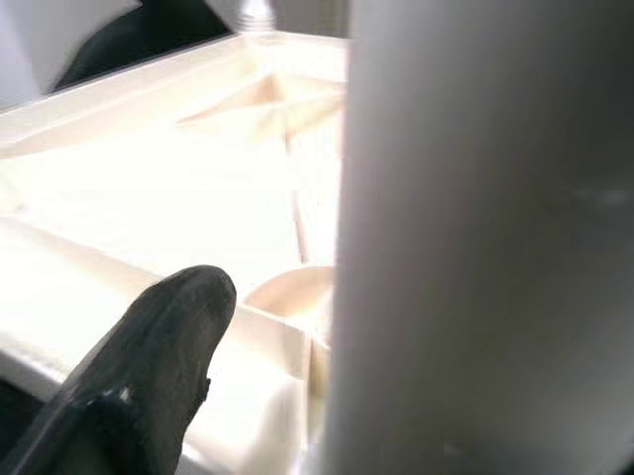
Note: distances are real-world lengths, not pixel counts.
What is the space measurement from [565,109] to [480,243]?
1.35 inches

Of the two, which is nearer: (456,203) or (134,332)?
(134,332)

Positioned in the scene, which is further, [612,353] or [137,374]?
[612,353]

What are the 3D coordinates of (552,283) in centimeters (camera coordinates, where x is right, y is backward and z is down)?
(5.5, -9.4, 1.2)

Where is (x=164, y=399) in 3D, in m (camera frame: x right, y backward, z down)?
(-0.025, -0.066, 0.028)

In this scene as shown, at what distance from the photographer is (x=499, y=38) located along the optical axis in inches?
3.02

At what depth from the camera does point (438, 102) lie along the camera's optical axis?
4.26 inches

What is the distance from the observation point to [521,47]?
0.07m

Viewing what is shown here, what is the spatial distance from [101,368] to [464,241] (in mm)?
83

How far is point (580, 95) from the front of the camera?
0.08 metres

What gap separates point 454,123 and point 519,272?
1.60 inches

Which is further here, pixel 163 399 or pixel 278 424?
pixel 278 424

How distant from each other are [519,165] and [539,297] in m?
0.03

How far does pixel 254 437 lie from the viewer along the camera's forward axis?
0.345 ft

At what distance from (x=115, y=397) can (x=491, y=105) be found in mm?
95

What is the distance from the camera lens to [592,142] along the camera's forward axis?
82mm

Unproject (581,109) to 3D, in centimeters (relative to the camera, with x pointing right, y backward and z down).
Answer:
(5.5, -8.3, -2.5)

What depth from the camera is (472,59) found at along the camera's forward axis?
74 mm

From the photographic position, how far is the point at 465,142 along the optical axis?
100mm

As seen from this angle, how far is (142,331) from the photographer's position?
6.7 centimetres

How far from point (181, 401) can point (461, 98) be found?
9.0 centimetres
